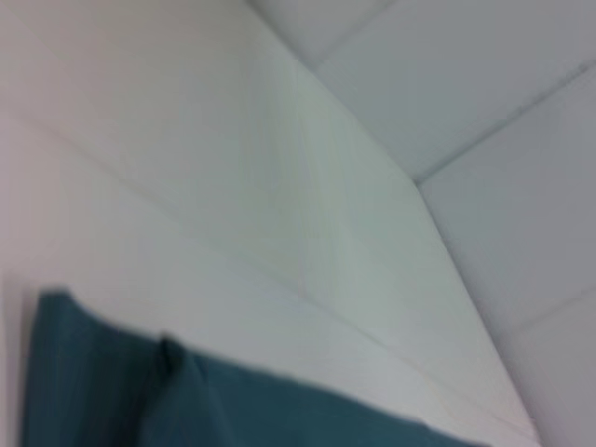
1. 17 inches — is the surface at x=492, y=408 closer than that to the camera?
no
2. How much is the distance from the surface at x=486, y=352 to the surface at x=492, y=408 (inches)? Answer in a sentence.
The surface at x=486, y=352 and the surface at x=492, y=408 are 6.7 inches apart.
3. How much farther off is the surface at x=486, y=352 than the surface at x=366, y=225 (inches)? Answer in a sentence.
Relative to the surface at x=366, y=225, the surface at x=486, y=352 is further back by 5.8 inches.
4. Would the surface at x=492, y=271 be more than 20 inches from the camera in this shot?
yes
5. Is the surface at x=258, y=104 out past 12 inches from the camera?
yes
